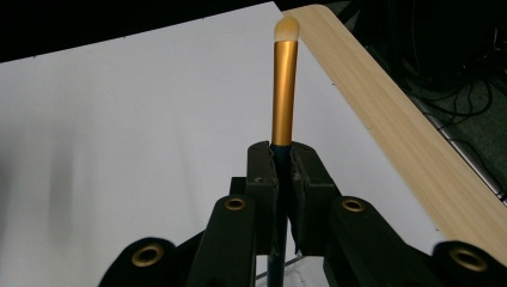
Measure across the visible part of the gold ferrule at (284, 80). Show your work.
True span ≈ 3.5 cm
Edges: (283, 145), (286, 41)
Span in the image = √((286 − 283)² + (145 − 41)²) = 104 px
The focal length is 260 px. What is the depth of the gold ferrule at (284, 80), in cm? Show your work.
Distance from the camera = focal length × true span / span in the image = 260 × 3.5 / 104 = 8.8 cm
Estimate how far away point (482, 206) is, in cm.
29.1
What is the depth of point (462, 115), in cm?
124.9
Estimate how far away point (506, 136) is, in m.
1.19
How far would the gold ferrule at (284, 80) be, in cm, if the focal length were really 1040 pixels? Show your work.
Distance from the camera = focal length × true span / span in the image = 1040 × 3.5 / 104 = 35.0 cm
